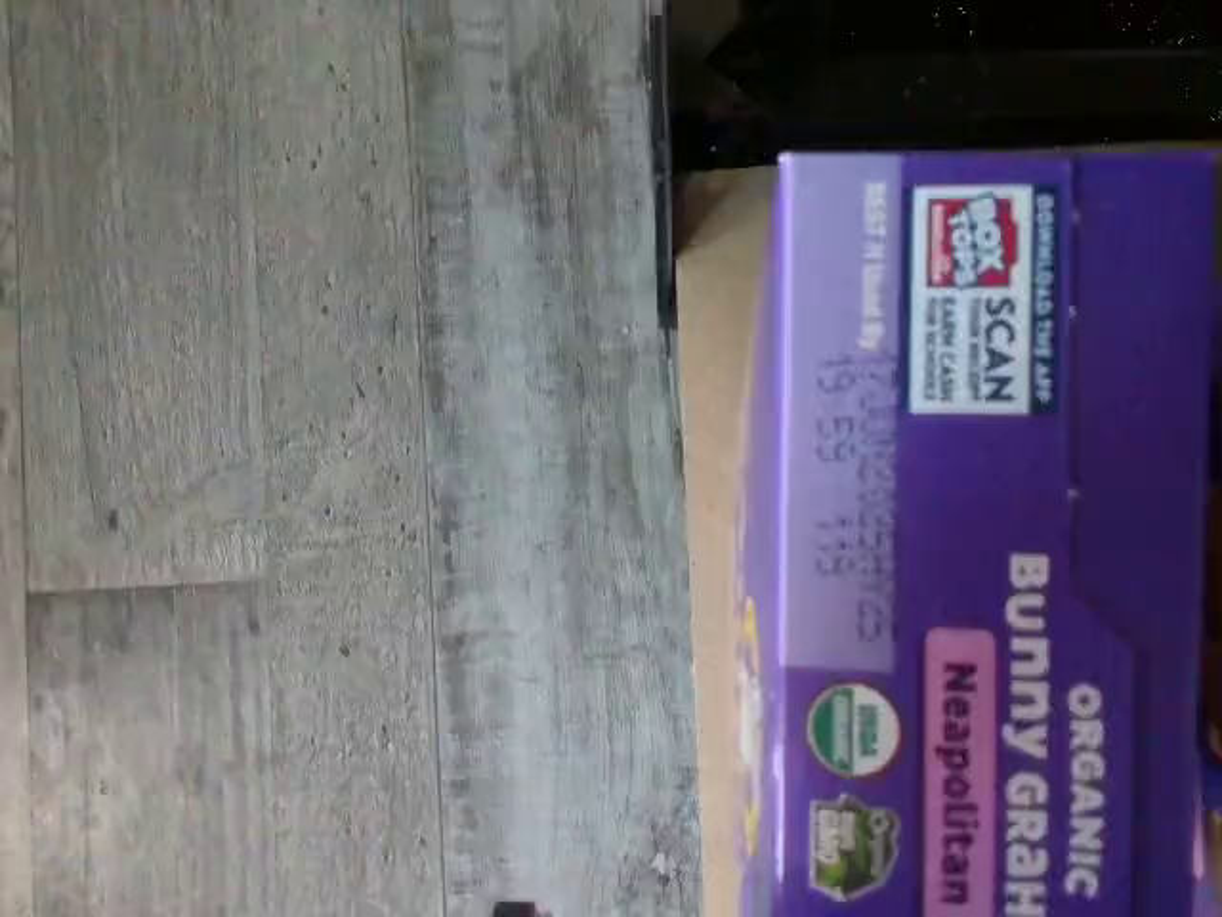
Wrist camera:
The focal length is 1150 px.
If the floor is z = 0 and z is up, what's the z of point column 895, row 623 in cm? 27.5cm
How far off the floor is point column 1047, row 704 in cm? 27.6cm
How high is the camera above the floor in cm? 40.0cm
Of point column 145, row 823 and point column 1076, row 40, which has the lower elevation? Point column 145, row 823
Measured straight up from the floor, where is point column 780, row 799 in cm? 27.1cm
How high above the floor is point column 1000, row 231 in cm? 27.6cm
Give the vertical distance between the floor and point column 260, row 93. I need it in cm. 0.0cm
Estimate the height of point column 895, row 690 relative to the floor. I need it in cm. 27.5cm
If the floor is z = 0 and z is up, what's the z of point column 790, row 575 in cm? 27.3cm
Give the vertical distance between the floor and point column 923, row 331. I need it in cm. 27.5cm
